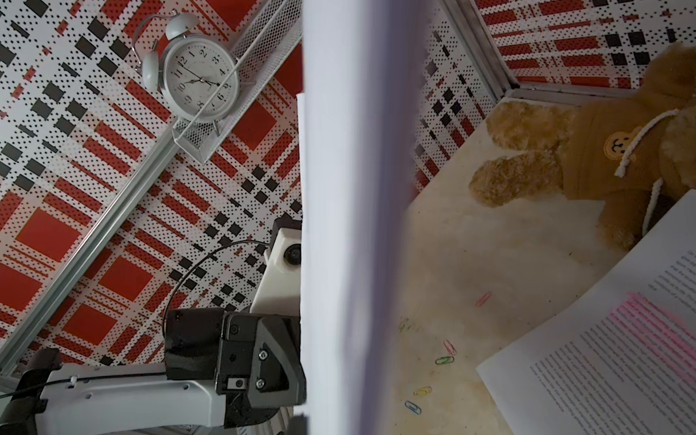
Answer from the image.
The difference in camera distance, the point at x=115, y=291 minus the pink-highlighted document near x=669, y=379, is 25.9 centimeters.
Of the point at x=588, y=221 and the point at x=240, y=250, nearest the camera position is the point at x=588, y=221.
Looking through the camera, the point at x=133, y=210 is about 60.1 centimeters away.
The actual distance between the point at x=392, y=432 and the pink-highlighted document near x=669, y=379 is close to 31.2 centimeters.
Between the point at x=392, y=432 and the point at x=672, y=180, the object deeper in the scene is the point at x=392, y=432.
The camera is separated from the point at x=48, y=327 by 60.1 centimeters.
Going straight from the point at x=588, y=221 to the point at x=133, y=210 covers 70.6 centimeters.
